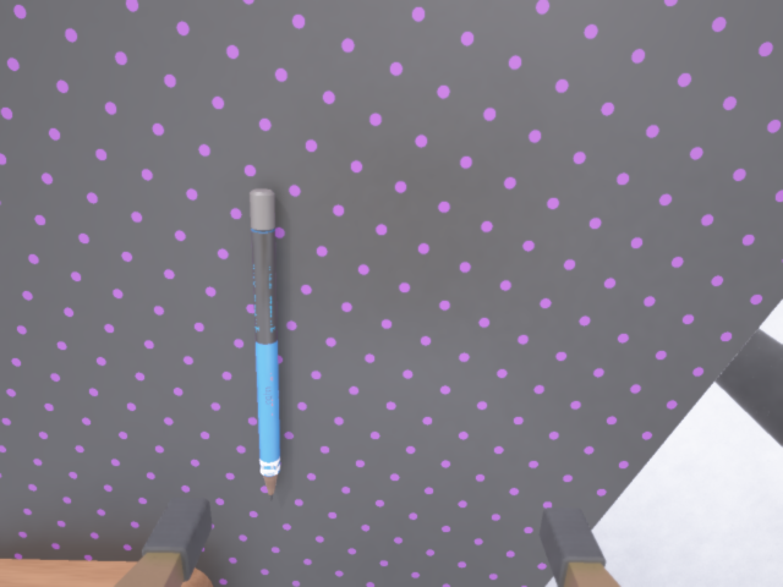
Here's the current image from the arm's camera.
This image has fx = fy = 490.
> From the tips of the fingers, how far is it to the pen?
Approximately 3.2 inches.
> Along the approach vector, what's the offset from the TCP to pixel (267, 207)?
Pixel (267, 207) is 2.6 inches ahead.
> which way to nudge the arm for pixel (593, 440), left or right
That's right.
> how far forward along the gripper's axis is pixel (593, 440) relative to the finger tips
Close to 2.7 inches.
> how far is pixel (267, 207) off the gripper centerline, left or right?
Probably 1.5 inches left.
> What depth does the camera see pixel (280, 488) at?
Looks like 8.7 inches.
